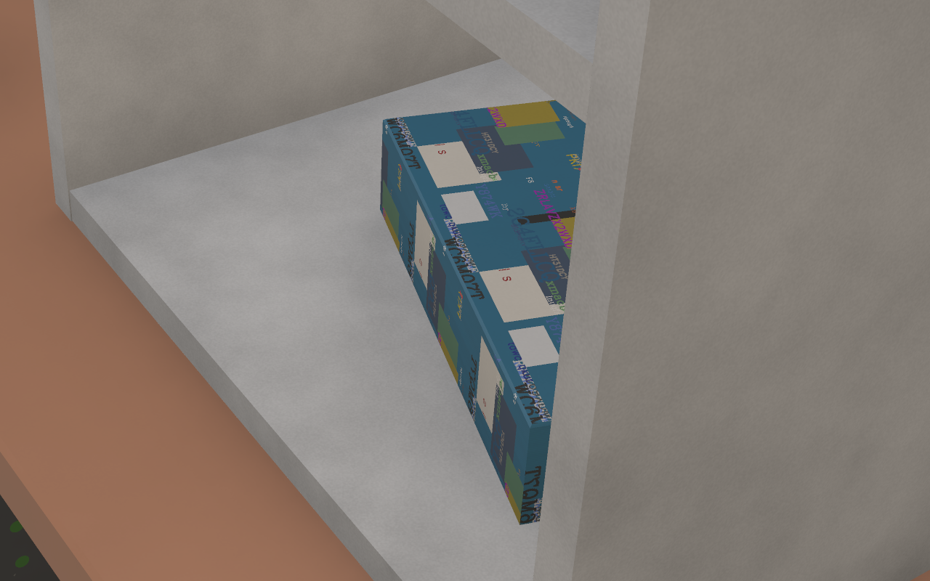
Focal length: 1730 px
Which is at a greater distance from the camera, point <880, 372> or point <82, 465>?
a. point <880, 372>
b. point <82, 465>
b
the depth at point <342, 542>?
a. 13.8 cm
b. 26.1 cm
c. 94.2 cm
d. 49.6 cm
d
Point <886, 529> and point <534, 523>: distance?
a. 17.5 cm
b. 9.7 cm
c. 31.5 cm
b
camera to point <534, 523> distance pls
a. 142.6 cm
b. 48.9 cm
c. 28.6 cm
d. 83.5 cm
b
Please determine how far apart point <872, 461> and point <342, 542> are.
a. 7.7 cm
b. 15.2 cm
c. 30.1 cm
b
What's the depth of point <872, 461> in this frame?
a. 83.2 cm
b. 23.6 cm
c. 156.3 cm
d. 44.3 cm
d
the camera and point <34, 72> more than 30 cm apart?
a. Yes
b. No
a
